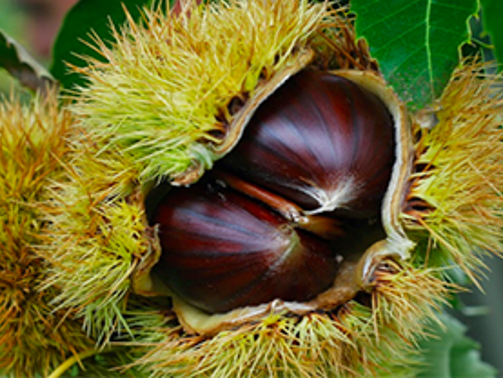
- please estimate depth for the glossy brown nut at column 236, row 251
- Around 17.7 centimetres.
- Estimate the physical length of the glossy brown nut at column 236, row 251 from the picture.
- Around 2.8 centimetres.
